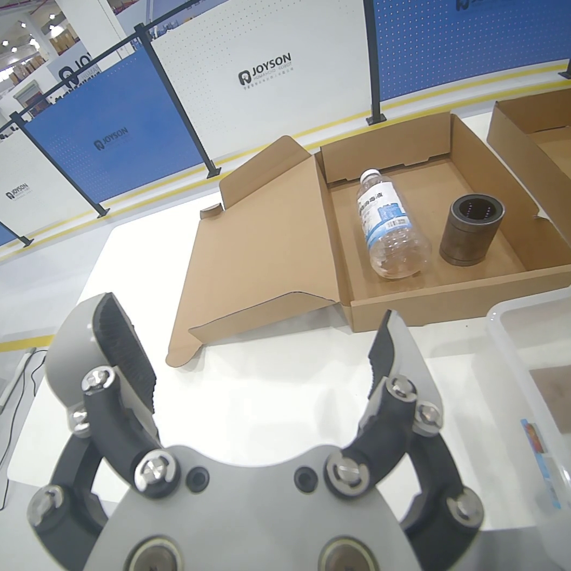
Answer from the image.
> How wide does the hand have to open to take the dark metal cylinder? A rough figure will do.
5 cm.
> What distance separates the dark metal cylinder at column 470, row 230 from the plastic bottle at column 386, row 228? A rough figure will do.
8 cm.
> Before I go further, how long is the dark metal cylinder? A rough figure will do.
8 cm.
